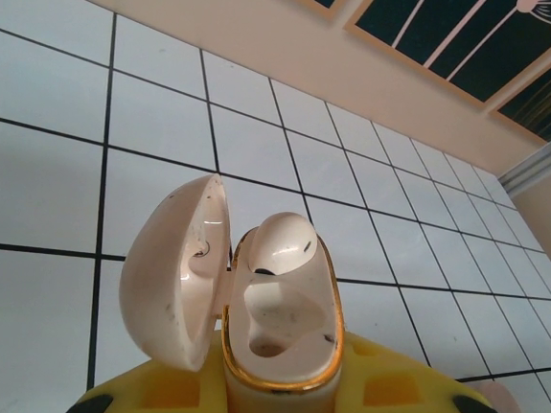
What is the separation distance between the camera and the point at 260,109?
0.457m

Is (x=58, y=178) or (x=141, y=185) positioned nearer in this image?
(x=58, y=178)

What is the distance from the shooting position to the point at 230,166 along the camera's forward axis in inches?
14.50

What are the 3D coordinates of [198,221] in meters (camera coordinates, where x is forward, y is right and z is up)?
(0.079, -0.016, -0.003)

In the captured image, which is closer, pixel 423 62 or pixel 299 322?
pixel 299 322

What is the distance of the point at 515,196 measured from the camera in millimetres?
849

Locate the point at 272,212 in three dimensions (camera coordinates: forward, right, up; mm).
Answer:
(363, -3, -6)

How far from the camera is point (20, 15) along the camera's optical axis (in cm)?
33.0

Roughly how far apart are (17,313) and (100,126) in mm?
163

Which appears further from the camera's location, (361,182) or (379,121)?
(379,121)

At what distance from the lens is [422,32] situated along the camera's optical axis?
1.673 feet

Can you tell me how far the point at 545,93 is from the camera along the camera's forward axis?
658 mm

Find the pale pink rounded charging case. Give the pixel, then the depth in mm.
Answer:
(283,344), 70 mm

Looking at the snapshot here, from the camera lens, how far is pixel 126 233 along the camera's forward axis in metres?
0.265

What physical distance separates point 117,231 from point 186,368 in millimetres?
220

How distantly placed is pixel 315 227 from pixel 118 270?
0.661 ft

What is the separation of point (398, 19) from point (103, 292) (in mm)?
469

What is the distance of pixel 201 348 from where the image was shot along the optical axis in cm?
6.7
